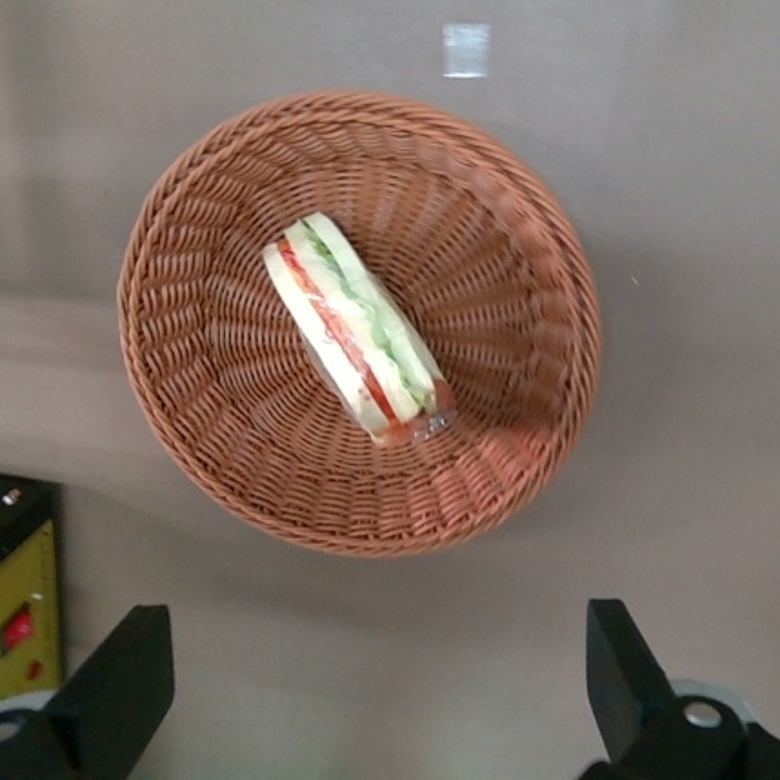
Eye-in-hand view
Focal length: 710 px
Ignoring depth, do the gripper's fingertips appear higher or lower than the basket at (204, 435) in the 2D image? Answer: Lower.
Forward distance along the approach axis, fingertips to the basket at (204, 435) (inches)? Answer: 12.2 in.
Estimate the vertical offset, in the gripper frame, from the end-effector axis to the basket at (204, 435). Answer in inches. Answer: 2.1 in down.
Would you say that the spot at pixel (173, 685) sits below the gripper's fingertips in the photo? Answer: Yep.
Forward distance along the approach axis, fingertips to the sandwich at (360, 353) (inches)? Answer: 8.6 in.
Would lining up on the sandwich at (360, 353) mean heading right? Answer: Nope.
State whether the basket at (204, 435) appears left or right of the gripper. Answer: Left.
